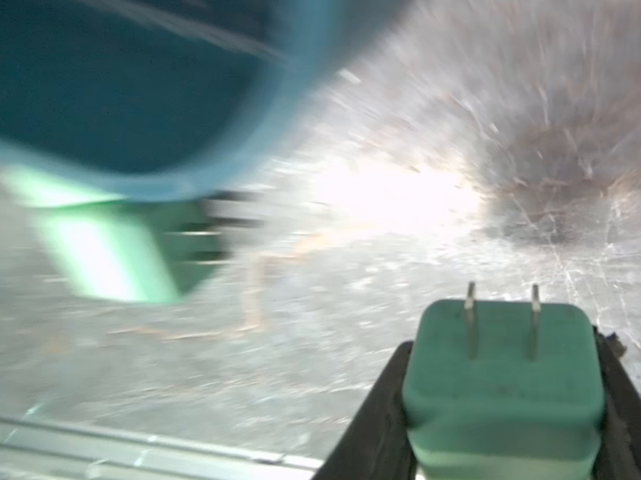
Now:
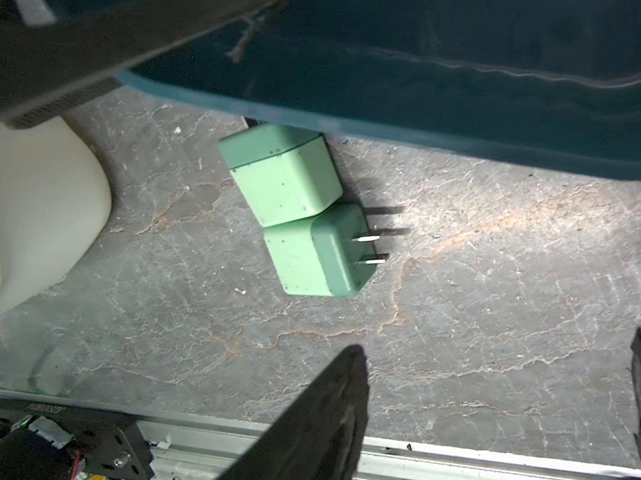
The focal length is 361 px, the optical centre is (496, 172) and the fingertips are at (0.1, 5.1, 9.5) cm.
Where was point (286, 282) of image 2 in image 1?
[87, 280]
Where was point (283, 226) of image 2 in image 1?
[77, 209]
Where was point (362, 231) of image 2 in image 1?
[190, 223]
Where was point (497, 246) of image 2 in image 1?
[374, 251]
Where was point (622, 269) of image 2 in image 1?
[522, 290]
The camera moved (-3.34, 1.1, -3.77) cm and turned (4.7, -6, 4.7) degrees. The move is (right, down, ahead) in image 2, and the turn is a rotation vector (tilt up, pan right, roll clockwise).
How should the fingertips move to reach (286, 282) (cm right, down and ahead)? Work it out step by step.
Same point in image 1: (87, 280)
Lens distortion: small
With the camera's turn undone = (87, 280) rotated by (-4.7, 6, -4.7) degrees = (164, 330)
Parallax in x = 164 - 286 = -122 px
Pixels from centre = 164 - 496 = -332 px
Depth = (focal length × move right - pixels from centre × move ahead) / parallax = (361 × (-3.34) - (-332) × (-3.77)) / (-122) = (-1205.74 - 1251.64) / (-122) = -2457.38 / (-122) = 20.1 cm
Right of the camera ≈ -11.7 cm
Down from the camera ≈ 5.8 cm
Offset = (right, down, depth) - fingertips = (-11.7, 5.8, 20.1) - (0.1, 5.1, 9.5) = (-11.8, 0.7, 10.6) cm
Between the fingers? no
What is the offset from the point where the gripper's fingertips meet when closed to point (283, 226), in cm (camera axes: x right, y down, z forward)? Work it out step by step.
Same point in image 1: (77, 209)
Lens distortion: small
With the camera's turn undone = (77, 209) rotated by (-4.7, 6, -4.7) degrees = (156, 264)
Parallax in x = 156 - 283 = -127 px
Pixels from centre = 156 - 496 = -340 px
Depth = (focal length × move right - pixels from centre × move ahead) / parallax = (361 × (-3.34) - (-340) × (-3.77)) / (-127) = (-1205.74 - 1281.8) / (-127) = -2487.54 / (-127) = 19.6 cm
Right of the camera ≈ -11.6 cm
Down from the camera ≈ 2.7 cm
Offset = (right, down, depth) - fingertips = (-11.6, 2.7, 19.6) - (0.1, 5.1, 9.5) = (-11.7, -2.4, 10.1) cm
Between the fingers? no
